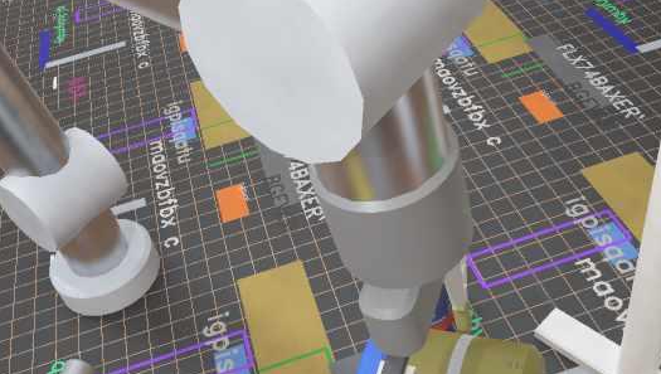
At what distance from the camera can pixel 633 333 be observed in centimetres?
50.5

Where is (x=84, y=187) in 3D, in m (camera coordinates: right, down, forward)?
(-0.209, 0.000, 0.620)

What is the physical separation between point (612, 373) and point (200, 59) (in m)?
0.440

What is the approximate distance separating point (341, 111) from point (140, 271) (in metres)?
0.507

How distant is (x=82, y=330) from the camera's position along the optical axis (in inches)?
26.99

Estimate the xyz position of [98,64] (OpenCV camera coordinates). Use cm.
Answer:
(-32.8, -17.3, 103.1)

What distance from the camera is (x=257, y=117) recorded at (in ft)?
0.843

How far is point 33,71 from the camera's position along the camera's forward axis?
1047mm

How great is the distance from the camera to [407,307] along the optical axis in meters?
0.318

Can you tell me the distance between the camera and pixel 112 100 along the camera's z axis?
0.960 metres

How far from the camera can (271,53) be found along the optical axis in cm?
22.8

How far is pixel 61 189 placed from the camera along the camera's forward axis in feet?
1.996

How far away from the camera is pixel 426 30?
0.234 meters

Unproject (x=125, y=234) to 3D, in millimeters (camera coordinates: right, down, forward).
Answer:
(-202, 47, 719)
